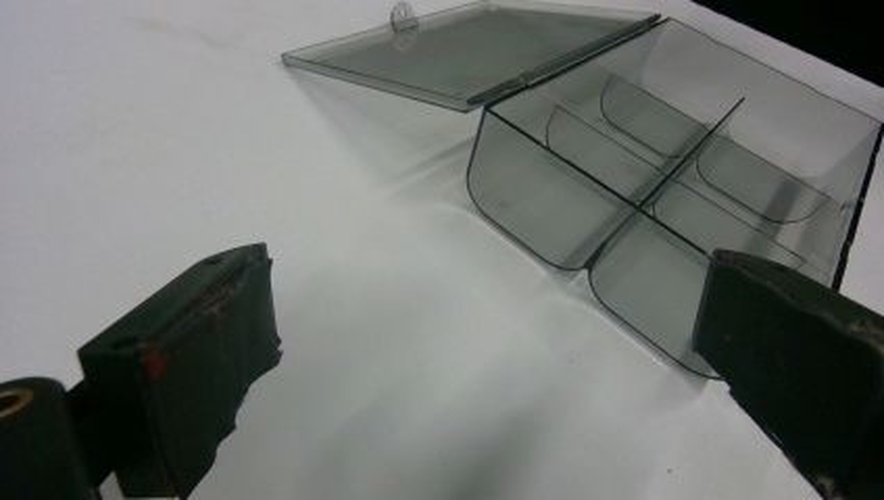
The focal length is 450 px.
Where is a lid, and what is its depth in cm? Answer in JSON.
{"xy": [453, 57], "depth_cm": 27.4}
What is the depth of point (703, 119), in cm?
27.9
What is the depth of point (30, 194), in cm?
15.3
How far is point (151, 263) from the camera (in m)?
0.145
